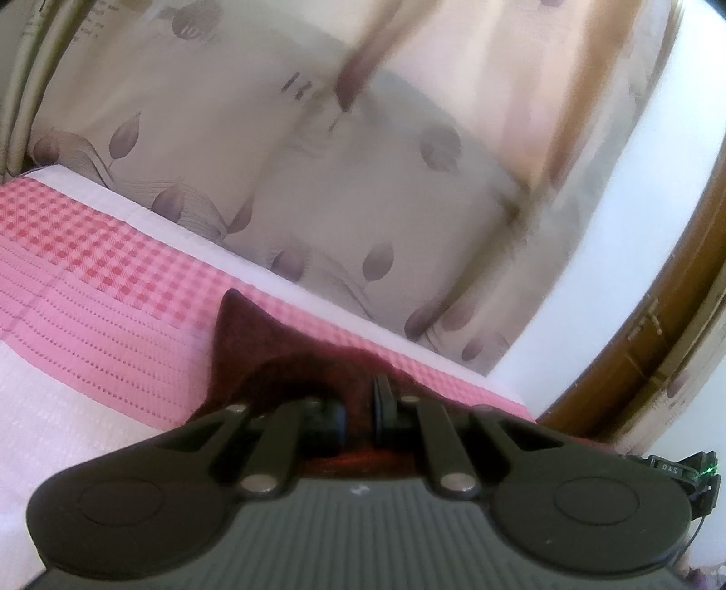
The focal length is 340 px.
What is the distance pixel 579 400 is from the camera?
96.6cm

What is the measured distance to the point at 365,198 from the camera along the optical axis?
0.535 meters

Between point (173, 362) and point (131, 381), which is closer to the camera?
point (131, 381)

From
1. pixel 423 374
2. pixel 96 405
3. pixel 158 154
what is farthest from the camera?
pixel 423 374

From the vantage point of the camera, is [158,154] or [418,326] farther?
[418,326]

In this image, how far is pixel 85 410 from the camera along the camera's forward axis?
0.203 m

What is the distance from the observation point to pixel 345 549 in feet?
0.143

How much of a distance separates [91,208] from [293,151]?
31.5 centimetres

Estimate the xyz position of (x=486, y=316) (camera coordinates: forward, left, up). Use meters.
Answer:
(0.702, -0.261, -0.037)

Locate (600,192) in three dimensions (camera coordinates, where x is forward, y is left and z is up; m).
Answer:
(0.580, -0.506, 0.227)

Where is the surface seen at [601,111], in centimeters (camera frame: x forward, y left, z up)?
(44.6, -43.7, 34.5)

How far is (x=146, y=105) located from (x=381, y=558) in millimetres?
571

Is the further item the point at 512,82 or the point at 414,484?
the point at 512,82

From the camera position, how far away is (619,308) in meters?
0.788

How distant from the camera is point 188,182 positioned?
0.459 m

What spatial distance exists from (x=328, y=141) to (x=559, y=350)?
77.5 centimetres

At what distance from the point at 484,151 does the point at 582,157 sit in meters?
0.194

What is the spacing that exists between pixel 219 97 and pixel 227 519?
1.692 feet

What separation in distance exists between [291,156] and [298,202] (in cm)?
7.5

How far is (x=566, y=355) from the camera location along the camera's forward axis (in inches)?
33.02

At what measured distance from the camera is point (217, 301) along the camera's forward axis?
0.413 metres

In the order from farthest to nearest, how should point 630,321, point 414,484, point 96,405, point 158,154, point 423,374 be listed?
point 630,321 → point 423,374 → point 158,154 → point 96,405 → point 414,484

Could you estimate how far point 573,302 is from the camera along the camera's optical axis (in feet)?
2.423
